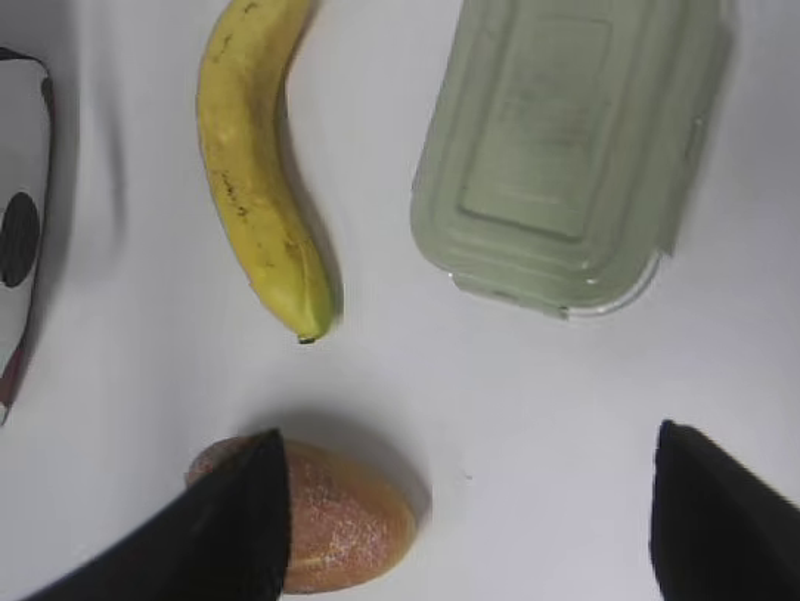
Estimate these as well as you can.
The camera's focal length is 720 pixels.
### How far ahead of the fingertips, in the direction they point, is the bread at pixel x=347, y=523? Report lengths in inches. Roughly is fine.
Looks like 6 in.

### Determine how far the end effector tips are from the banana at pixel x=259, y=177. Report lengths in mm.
Distance is 276 mm.

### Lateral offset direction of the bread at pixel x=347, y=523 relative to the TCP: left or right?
For the bread at pixel x=347, y=523, it's left.

